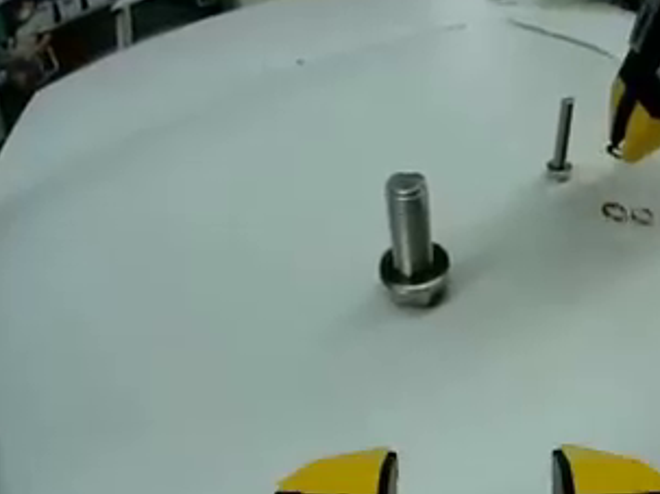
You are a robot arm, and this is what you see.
Q1. Which lies at the greater depth: point (258, 55) or point (595, 138)?
A1. point (258, 55)

Q2. Which lies at the greater depth: point (264, 381) or point (153, 249)?
A2. point (153, 249)

Q3. Which lies at the greater depth: point (467, 436) or point (155, 125)?
A3. point (155, 125)

Q4. Does point (619, 38) fall at a range of less than 40 inches from the camera?
A4. yes

Q5. Based on this photo, what's the distance between point (155, 125) and point (595, 138)?
A5. 18.4 inches

